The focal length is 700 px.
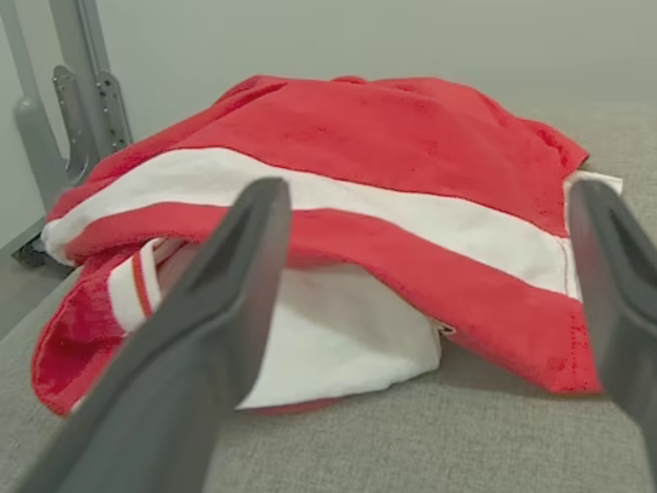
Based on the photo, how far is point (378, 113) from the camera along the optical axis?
1.135 feet

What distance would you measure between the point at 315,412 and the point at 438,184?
0.115m

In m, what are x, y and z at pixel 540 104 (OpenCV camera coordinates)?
(0.163, -0.109, 0.518)

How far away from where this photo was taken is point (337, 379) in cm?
28.9

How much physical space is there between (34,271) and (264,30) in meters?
0.469

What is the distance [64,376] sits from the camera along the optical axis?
277 mm

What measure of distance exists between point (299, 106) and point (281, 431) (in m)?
0.153

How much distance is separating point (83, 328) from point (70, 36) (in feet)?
2.791

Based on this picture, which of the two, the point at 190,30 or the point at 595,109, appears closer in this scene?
the point at 595,109

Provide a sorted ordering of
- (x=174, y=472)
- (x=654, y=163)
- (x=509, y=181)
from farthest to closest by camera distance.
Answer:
1. (x=654, y=163)
2. (x=509, y=181)
3. (x=174, y=472)

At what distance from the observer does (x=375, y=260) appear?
10.66 inches

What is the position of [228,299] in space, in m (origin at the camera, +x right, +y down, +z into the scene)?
(-0.012, 0.006, 0.086)

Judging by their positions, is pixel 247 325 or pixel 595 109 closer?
pixel 247 325

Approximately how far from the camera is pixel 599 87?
2.666 feet

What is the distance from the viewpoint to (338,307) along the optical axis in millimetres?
295

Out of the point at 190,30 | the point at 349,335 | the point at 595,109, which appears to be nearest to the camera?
the point at 349,335

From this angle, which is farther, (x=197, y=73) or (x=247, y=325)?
(x=197, y=73)

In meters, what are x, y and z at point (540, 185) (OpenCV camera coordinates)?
(0.111, -0.031, 0.357)

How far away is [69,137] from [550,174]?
0.891 meters

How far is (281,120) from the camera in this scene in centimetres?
33.9

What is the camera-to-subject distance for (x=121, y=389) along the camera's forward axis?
76 mm

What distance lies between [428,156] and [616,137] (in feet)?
0.626

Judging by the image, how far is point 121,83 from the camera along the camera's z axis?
41.72 inches
